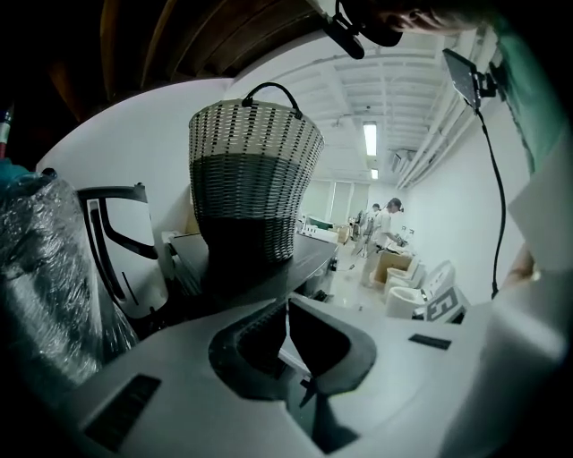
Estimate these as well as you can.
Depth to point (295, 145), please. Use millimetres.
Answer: The depth is 309 mm.
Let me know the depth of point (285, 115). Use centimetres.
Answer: Maybe 27 cm.
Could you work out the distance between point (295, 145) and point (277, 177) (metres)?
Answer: approx 0.10 m
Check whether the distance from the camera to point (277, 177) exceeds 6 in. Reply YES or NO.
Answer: YES.
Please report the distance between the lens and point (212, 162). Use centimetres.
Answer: Approximately 28 cm.
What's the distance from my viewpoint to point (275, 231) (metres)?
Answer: Maybe 0.37 m.
